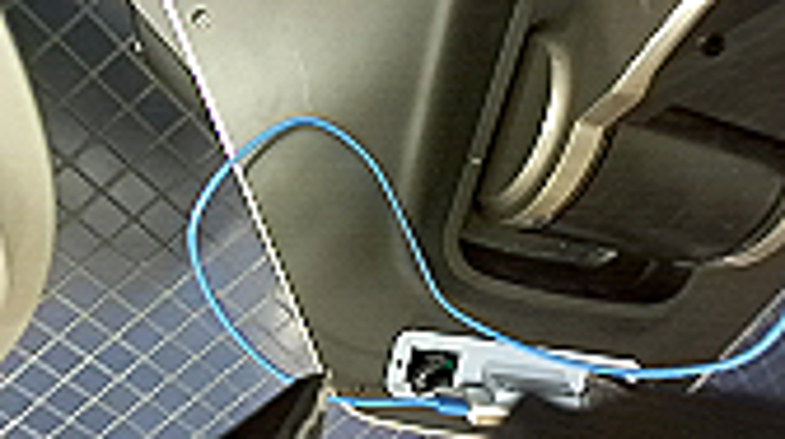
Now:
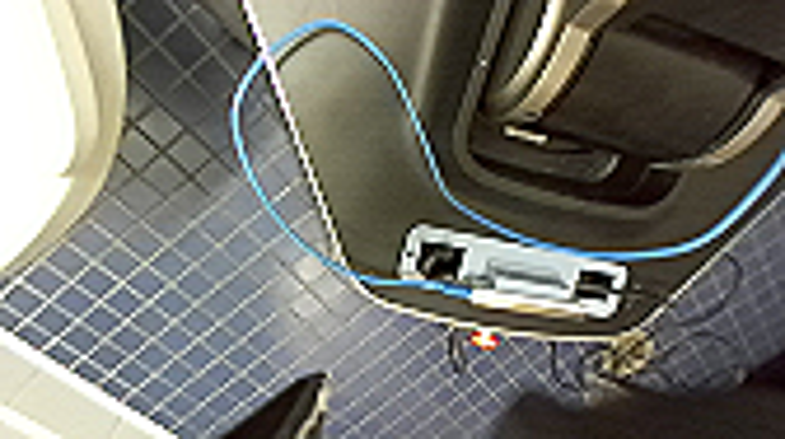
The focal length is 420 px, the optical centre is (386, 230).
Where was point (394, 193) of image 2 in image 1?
[379, 297]
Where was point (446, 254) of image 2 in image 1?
[440, 364]
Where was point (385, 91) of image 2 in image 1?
[367, 189]
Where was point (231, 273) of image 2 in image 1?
[209, 343]
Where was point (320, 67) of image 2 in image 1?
[292, 165]
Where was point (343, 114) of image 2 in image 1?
[320, 214]
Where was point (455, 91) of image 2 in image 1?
[445, 188]
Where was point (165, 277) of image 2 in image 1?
[137, 350]
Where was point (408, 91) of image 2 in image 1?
[393, 186]
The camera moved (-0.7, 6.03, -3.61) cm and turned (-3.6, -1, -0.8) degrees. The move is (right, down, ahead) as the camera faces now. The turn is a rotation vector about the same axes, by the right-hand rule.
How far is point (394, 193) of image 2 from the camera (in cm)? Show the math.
Same point in image 1: (379, 297)
Lens distortion: small
Corrected for the turn = (379, 297) rotated by (3.6, 1, 0.8) degrees = (386, 270)
Disparity in y = 270 - 193 = 77 px
Pixels from centre = 270 - 230 = 40 px
Depth = (focal length * move down - pixels from centre * move ahead) / disparity = (420 * 6.03 - 40 * (-3.61)) / 77 = (2532.6 - (-144.4)) / 77 = 2677 / 77 = 34.8 cm
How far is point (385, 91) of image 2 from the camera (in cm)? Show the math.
Same point in image 1: (367, 189)
Lens distortion: small
Corrected for the turn = (367, 189) rotated by (3.6, 1, 0.8) degrees = (375, 162)
Disparity in y = 162 - 91 = 71 px
Pixels from centre = 162 - 230 = -68 px
Depth = (focal length * move down - pixels from centre * move ahead) / disparity = (420 * 6.03 - (-68) * (-3.61)) / 71 = (2532.6 - 245.48) / 71 = 2287.12 / 71 = 32.2 cm
